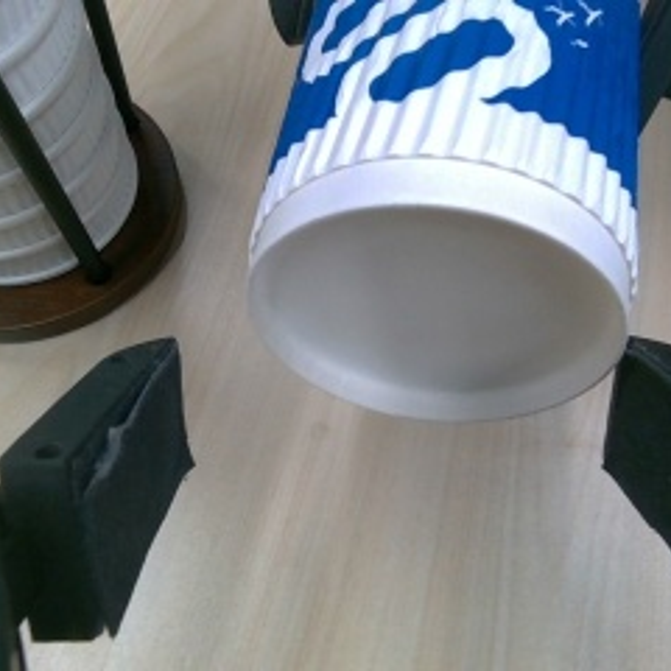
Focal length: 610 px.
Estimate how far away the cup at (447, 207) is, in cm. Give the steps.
True span ≈ 5.1 cm
Endpoints: (261, 206), (636, 210)
Span in pixels = √((636 − 261)² + (210 − 206)²) = 375 px
Depth = focal length × true span / span in pixels = 610 × 5.1 / 375 = 8.3 cm
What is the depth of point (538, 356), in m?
0.10
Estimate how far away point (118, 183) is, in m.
0.20
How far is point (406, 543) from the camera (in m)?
0.18
